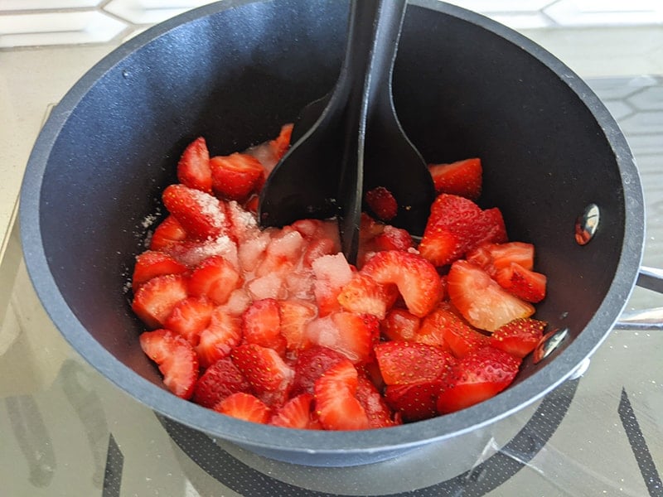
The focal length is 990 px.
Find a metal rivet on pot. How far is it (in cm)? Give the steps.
Location: (587, 224)
Endpoints: (580, 244), (594, 204)
Apparent size = √((594 - 580)² + (244 - 204)²) = 42 px
True size ≈ 1.4 cm
Distance = focal length · true size / apparent size = 990 · 1.4 / 42 = 33.0 cm
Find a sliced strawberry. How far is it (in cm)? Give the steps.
Location: (483, 297)
Endpoints: (448, 274), (529, 316)
Apparent size = √((529 - 448)² + (316 - 274)²) = 91 px
True size ≈ 3.1 cm
Distance = focal length · true size / apparent size = 990 · 3.1 / 91 = 33.7 cm
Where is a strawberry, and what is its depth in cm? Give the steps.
Location: (477, 378)
Endpoints: (437, 406), (512, 355)
Apparent size = √((512 - 437)² + (406 - 355)²) = 91 px
True size ≈ 2.7 cm
Distance = focal length · true size / apparent size = 990 · 2.7 / 91 = 29.4 cm
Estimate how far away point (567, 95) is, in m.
0.319
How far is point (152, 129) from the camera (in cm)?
34.8
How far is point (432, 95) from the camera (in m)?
0.366
